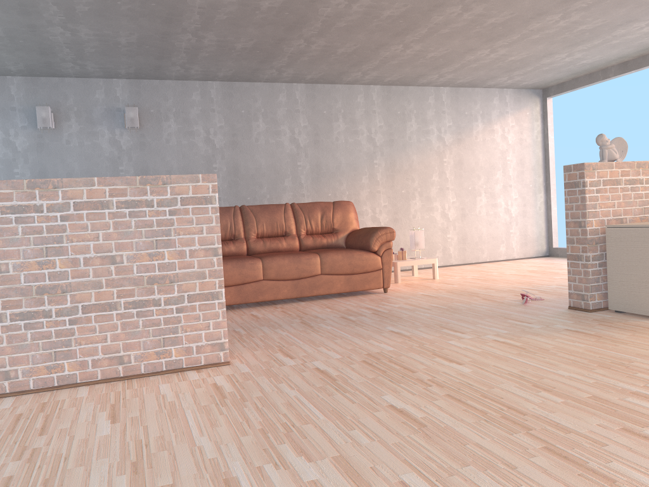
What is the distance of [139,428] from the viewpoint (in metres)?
2.20

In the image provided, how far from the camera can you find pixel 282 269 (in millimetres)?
5168

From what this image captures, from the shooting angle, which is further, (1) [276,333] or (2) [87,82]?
(2) [87,82]

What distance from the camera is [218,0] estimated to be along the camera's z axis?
4253 mm

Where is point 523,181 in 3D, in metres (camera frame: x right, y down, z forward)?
(2.91, -0.91, 8.20)

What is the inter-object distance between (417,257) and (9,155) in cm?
463

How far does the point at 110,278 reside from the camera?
290 cm

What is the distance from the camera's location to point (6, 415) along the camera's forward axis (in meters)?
2.47

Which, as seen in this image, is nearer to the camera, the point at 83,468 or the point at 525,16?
the point at 83,468

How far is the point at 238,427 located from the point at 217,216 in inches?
50.4

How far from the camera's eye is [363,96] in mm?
7310

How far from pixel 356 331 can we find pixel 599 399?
5.90 ft

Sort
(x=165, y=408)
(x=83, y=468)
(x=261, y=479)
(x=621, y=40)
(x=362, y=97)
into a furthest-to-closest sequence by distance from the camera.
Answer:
(x=362, y=97) → (x=621, y=40) → (x=165, y=408) → (x=83, y=468) → (x=261, y=479)

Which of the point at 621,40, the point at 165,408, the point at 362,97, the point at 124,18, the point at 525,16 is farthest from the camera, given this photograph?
the point at 362,97

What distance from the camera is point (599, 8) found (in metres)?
4.94

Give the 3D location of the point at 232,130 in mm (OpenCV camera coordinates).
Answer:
(-1106, -1350, 6743)

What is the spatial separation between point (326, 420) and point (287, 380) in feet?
1.98

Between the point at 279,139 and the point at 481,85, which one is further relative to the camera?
the point at 481,85

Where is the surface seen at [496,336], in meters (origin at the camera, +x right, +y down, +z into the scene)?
(1.05, 0.56, 3.42)

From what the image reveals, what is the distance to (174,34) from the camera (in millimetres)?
4955

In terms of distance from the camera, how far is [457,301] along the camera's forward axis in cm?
480

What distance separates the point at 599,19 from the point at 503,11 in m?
1.08

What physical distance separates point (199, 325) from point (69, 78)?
435 centimetres
